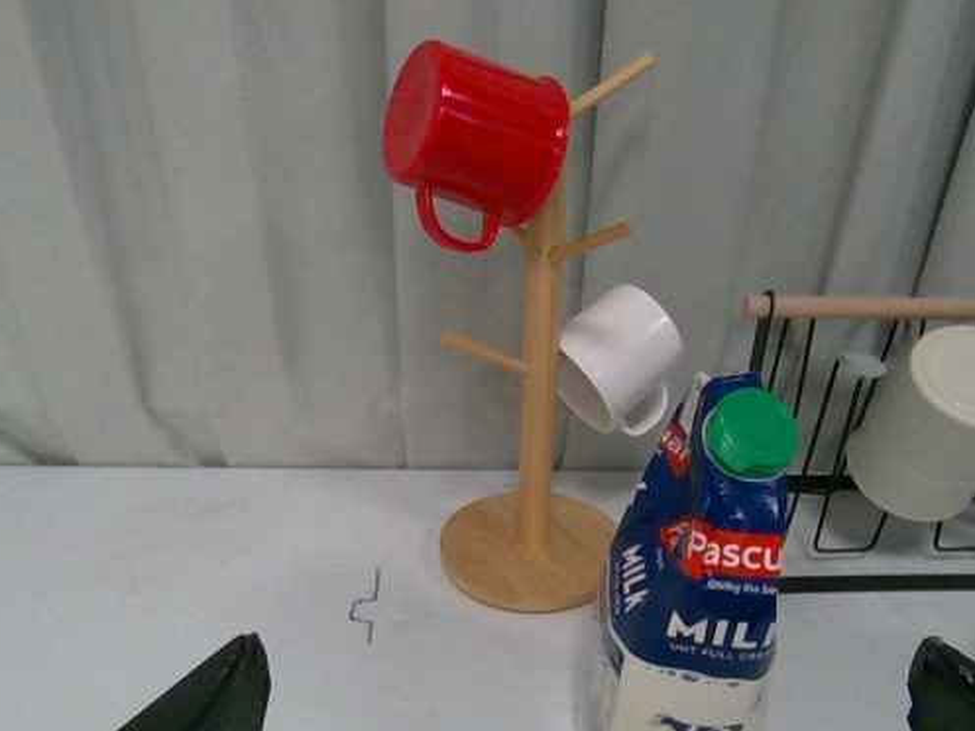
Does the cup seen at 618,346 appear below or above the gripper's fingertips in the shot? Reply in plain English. The cup seen at 618,346 appears above the gripper's fingertips in the shot.
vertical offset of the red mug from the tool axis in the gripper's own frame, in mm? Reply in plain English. Offset is 30 mm up.
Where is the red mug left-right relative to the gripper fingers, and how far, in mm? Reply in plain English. From here, 21 mm to the left.
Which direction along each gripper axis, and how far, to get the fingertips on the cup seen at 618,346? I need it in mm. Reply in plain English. The gripper should go 59 mm to the right, 95 mm down and 363 mm forward.
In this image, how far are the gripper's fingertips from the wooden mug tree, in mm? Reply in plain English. Estimated at 423 mm.
